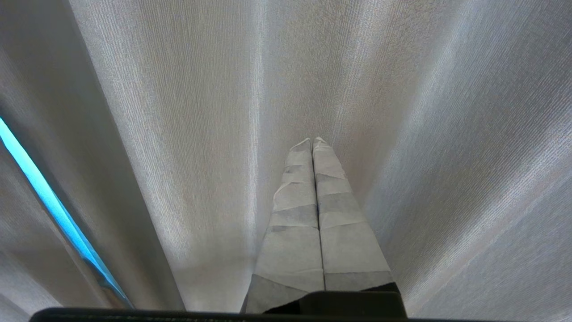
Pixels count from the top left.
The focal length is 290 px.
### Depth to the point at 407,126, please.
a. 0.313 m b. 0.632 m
a

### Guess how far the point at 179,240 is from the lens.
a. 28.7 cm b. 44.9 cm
b

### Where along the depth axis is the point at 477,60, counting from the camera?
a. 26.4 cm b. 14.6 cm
a

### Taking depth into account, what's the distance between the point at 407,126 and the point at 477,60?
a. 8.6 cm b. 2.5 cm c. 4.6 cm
a

